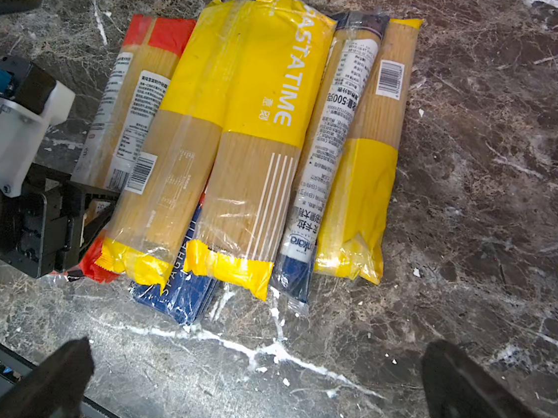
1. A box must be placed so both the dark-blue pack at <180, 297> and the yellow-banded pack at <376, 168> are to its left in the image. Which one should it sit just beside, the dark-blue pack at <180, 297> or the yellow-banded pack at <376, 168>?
the yellow-banded pack
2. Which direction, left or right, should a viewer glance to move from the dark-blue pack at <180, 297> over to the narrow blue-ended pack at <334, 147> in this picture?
right
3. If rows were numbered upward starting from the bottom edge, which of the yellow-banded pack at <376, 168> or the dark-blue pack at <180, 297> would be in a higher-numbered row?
the yellow-banded pack
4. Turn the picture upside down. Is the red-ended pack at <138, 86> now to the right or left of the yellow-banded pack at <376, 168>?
right
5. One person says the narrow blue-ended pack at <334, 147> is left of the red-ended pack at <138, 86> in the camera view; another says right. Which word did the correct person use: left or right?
right
